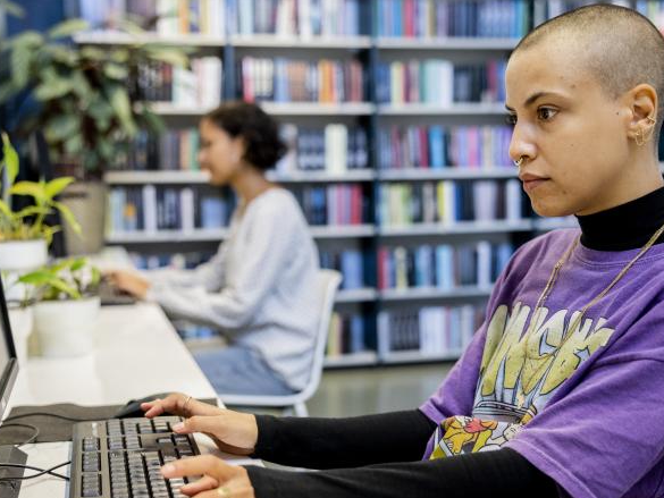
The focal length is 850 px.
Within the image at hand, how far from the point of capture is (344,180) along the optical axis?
4845 mm

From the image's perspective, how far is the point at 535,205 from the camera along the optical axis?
3.62ft

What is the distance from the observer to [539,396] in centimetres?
103

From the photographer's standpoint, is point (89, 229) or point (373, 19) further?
point (373, 19)

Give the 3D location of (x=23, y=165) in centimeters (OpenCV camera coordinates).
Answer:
(-139, -38, 383)

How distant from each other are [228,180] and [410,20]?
212 cm

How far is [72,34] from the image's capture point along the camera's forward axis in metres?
4.16

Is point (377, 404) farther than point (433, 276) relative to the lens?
No

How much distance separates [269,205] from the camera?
2.68 m

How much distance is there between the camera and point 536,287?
118cm

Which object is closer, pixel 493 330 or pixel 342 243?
pixel 493 330

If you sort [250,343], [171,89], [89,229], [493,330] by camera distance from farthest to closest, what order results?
[171,89], [89,229], [250,343], [493,330]

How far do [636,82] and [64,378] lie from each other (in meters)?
1.11

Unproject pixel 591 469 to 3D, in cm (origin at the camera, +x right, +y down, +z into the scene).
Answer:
(27, 22, 86)

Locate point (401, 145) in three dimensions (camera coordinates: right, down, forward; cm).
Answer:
(39, -58, 479)

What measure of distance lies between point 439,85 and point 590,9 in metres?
3.82

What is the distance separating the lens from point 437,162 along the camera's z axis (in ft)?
15.9

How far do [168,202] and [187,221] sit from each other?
5.7 inches

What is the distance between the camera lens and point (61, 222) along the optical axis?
335cm

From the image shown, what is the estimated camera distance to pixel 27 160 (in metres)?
3.88

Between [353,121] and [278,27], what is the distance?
693 millimetres

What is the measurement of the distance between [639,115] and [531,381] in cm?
35

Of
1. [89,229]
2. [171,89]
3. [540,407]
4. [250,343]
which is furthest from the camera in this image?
[171,89]
